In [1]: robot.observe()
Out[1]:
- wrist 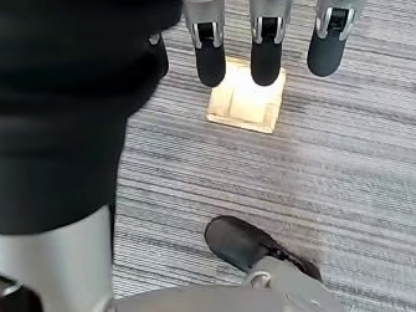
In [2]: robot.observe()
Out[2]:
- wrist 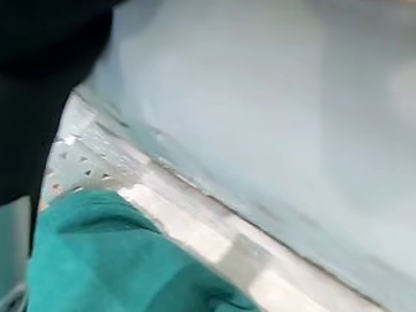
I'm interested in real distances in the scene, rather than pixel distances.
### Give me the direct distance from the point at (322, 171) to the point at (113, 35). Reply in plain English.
About 5.6 cm, straight-line.

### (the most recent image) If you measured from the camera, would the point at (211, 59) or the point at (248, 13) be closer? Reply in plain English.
The point at (248, 13).

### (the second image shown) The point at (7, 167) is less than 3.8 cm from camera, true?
No

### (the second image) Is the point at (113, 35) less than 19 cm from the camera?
Yes

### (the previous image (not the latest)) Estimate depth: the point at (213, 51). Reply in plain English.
The camera is 18.9 cm from the point at (213, 51).

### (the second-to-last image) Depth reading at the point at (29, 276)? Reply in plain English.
It's 6.7 cm away.

